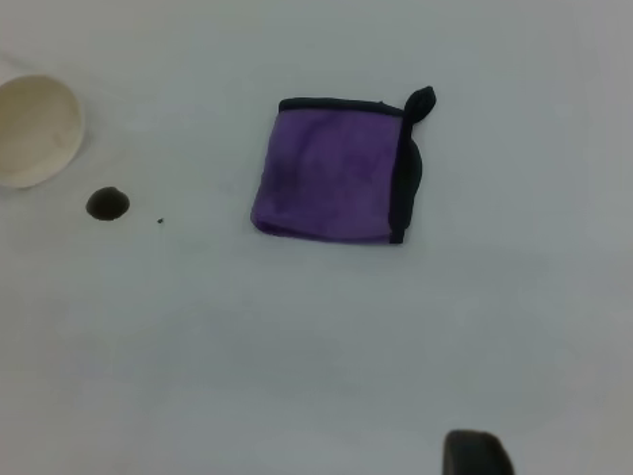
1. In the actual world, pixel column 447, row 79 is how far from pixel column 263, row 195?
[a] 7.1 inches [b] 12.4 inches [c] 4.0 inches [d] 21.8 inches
[a] 7.1 inches
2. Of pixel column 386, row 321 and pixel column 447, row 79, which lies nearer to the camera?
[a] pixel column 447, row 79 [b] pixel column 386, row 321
[b] pixel column 386, row 321
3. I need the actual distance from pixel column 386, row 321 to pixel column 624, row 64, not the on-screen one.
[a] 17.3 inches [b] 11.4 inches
[b] 11.4 inches
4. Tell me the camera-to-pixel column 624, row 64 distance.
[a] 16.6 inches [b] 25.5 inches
[b] 25.5 inches
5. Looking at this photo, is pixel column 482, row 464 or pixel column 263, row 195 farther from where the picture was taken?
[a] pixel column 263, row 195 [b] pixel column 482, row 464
[a] pixel column 263, row 195
